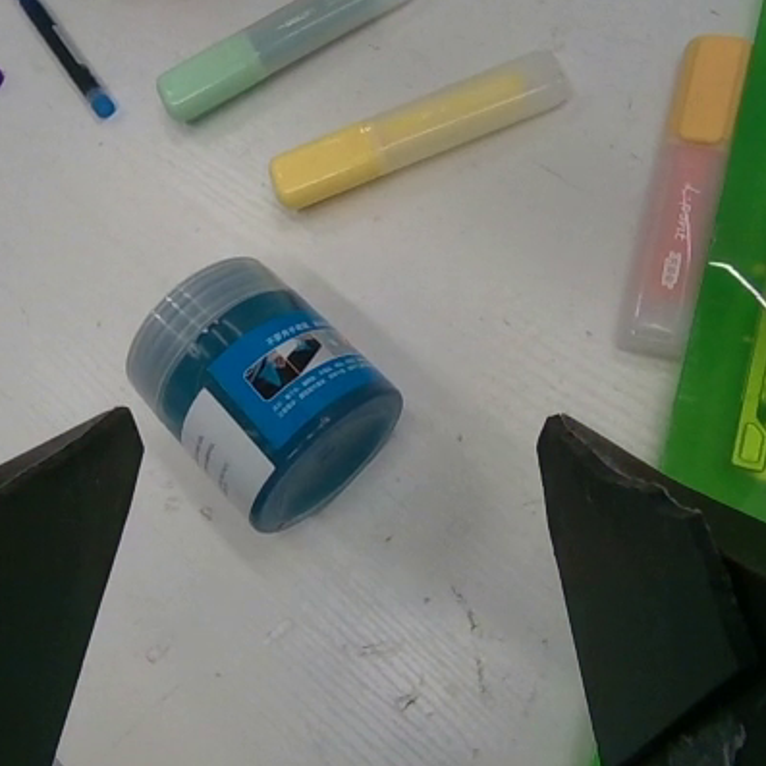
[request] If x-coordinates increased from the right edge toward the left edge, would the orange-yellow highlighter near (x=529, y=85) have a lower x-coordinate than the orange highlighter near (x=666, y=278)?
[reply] no
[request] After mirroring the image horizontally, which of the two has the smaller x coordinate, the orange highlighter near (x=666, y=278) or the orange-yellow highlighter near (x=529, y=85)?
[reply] the orange highlighter
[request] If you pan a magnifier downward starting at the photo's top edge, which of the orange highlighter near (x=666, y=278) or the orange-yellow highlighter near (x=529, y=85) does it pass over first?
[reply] the orange-yellow highlighter
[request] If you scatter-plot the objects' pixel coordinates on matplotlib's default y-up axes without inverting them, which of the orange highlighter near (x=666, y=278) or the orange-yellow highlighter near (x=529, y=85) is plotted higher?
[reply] the orange highlighter
